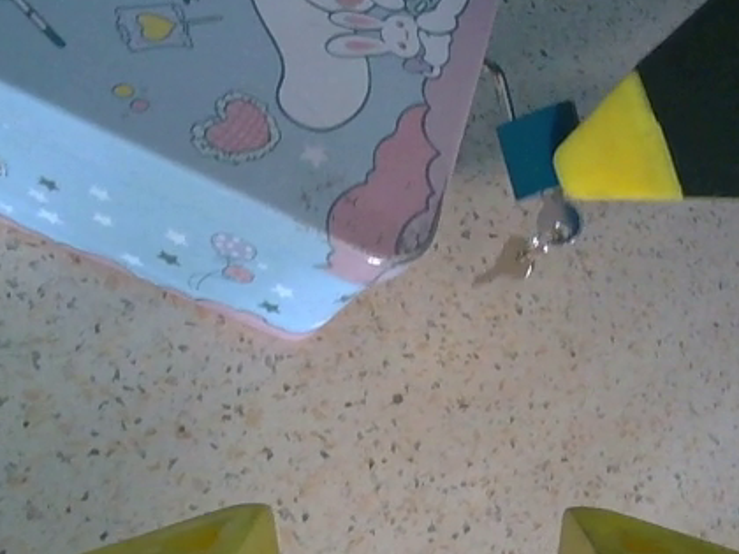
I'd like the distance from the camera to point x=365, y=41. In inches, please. 6.8 in
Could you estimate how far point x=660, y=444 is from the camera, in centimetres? 25.9 cm
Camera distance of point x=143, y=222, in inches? 6.6 in
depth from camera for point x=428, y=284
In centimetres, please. 24.3 cm
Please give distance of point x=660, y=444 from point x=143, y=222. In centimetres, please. 20.6 cm
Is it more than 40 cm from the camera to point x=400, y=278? No
